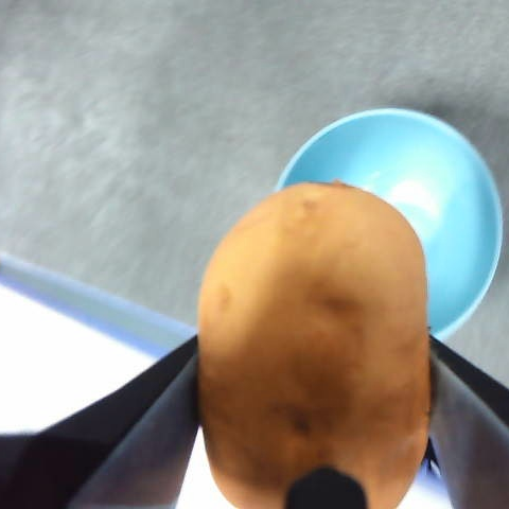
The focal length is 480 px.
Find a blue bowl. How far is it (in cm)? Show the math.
Location: (455, 212)
Edges: (329, 125), (492, 277)
Apparent size = sqrt((492 - 329)**2 + (277 - 125)**2) = 223 px
True size ~ 11.1 cm
Distance = focal length * true size / apparent size = 480 * 11.1 / 223 = 23.9 cm
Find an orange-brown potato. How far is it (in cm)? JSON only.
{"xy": [312, 339], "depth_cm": 9.2}
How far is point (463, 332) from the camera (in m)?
0.276
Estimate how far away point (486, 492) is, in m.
0.096
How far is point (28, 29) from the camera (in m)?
0.430
